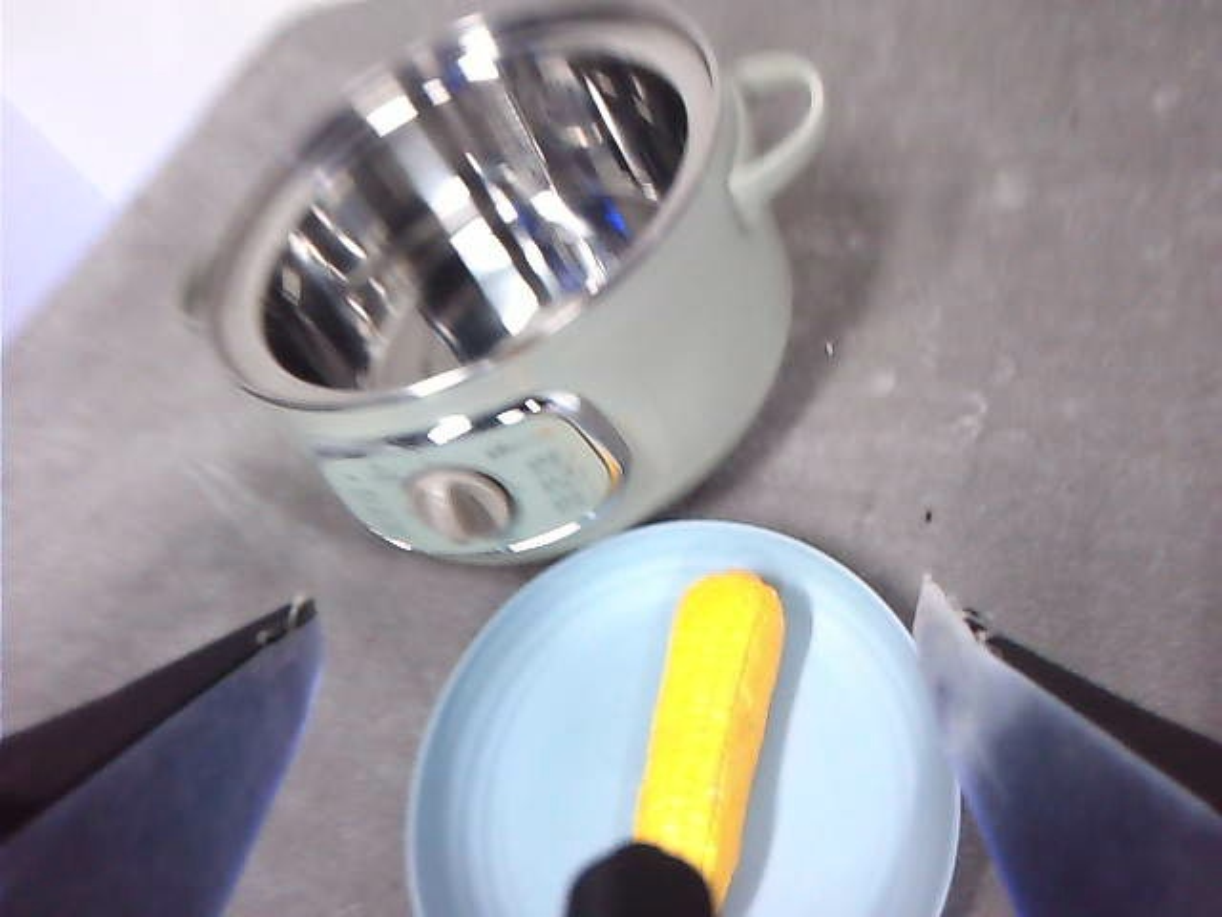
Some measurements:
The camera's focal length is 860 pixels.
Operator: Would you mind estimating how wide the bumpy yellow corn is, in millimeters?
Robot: 38
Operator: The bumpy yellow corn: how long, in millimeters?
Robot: 100
